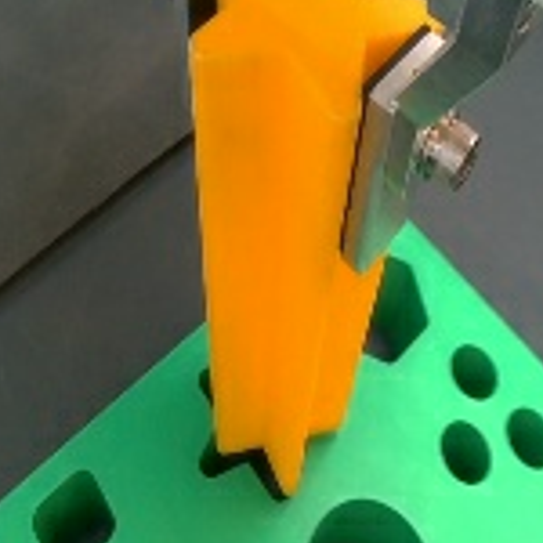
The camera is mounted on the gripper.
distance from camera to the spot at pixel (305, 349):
16.1 centimetres
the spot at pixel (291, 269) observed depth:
15.0 centimetres
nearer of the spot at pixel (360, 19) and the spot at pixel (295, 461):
The spot at pixel (360, 19)
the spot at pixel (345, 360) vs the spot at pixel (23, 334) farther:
The spot at pixel (23, 334)
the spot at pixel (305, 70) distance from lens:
11.6 centimetres
